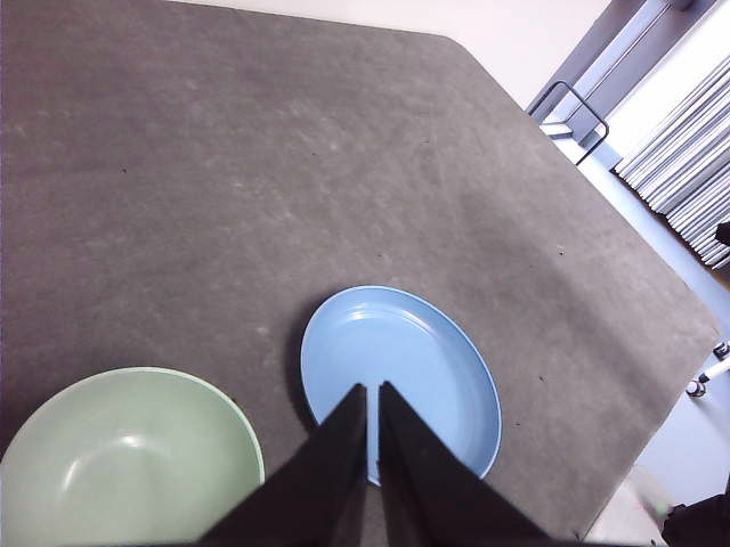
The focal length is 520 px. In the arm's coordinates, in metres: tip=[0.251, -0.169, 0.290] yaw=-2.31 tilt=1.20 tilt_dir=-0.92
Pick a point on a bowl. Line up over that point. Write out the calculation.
Bowl: at (129, 459)
Going straight down, the gripper lands: below the image
Gap right in the image ≈ -0.057 m
Gap up in the image ≈ 0.089 m
Image right, in the arm's axes = (cos(yaw), sin(yaw)) = (cos(-2.31), sin(-2.31)) = (-0.674, -0.739)
Image up, in the arm's axes = (-sin(yaw), cos(yaw)) = (0.739, -0.674)
Move = gap right × image right + gap up × image up = -0.057 × (-0.674, -0.739) + 0.089 × (0.739, -0.674) = (0.104, -0.018) m
Goal = tip + move = (0.251, -0.169) + (0.104, -0.018) = (0.355, -0.187) m
Distance to move = √(0.104² + (-0.018)²) = 0.106 m
Lined up before the move (within 0.02 m)? 0.106 ≥ 0.02, so no
